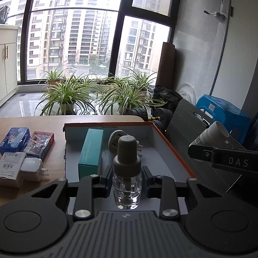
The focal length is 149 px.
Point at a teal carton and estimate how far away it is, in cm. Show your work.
Location: (91, 153)
Edge pixels: (80, 154), (101, 155)
Span in pixels = √((101 - 80)² + (155 - 154)²) = 21 px
True span ≈ 3.3 cm
Depth = focal length × true span / span in pixels = 149 × 3.3 / 21 = 23.4 cm
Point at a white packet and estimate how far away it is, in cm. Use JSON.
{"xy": [8, 171], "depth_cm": 20.3}
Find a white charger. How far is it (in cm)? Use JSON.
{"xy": [33, 171], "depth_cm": 21.9}
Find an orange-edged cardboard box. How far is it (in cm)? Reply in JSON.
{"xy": [173, 153], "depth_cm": 30.8}
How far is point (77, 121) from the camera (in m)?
0.433
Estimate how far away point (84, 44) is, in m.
1.484
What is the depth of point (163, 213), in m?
0.061
